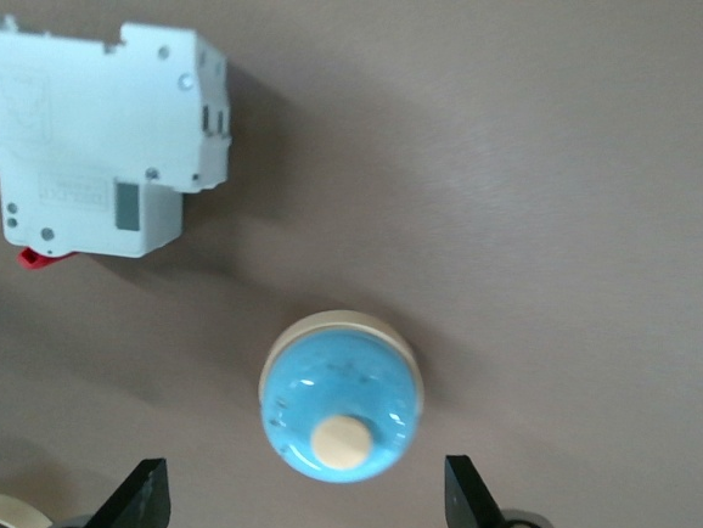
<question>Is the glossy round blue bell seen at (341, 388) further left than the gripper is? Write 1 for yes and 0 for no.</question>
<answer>0</answer>
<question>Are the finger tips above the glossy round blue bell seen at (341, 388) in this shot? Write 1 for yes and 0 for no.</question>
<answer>0</answer>
